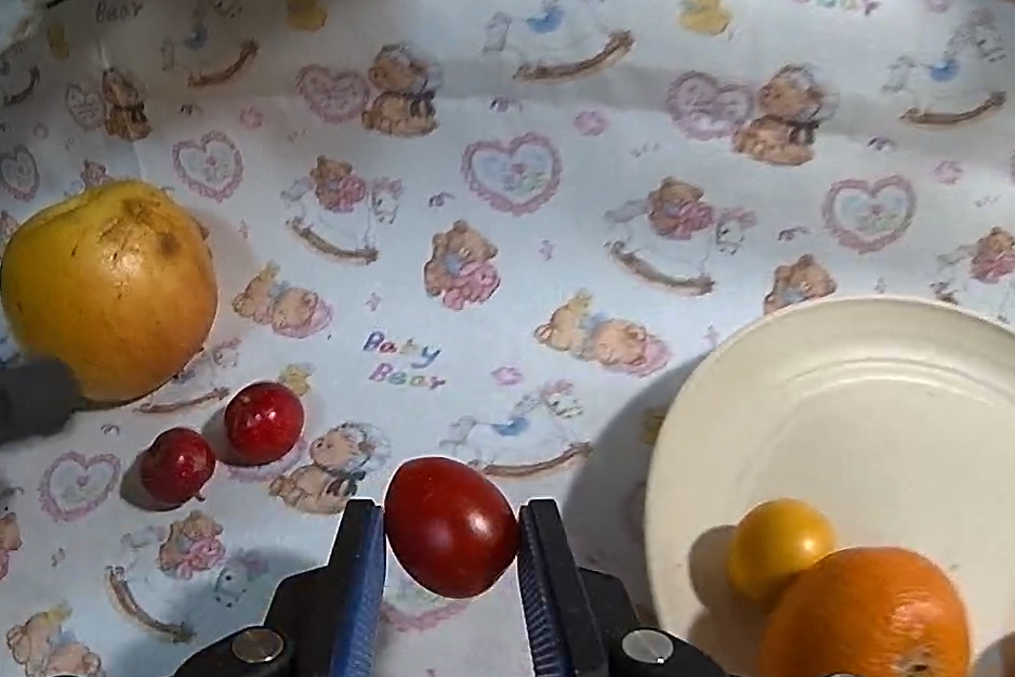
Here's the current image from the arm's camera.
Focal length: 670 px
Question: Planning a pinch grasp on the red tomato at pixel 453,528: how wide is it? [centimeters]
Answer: about 2.7 centimeters

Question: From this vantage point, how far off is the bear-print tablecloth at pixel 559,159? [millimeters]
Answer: about 225 millimeters

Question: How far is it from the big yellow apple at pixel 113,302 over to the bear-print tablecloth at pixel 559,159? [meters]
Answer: about 0.163 meters

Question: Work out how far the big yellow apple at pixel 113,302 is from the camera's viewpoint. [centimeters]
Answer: about 20.6 centimeters

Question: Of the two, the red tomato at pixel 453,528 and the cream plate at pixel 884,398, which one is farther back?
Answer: the cream plate

